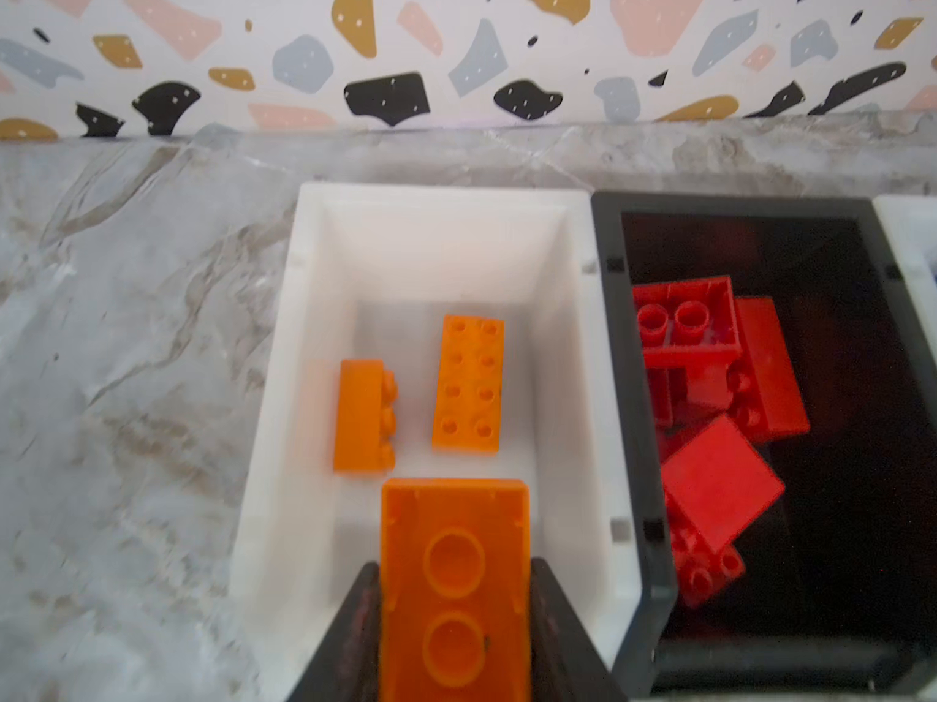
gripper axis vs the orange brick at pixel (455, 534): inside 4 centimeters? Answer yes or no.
yes

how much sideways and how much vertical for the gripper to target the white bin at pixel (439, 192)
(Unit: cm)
left: 0 centimeters / up: 7 centimeters

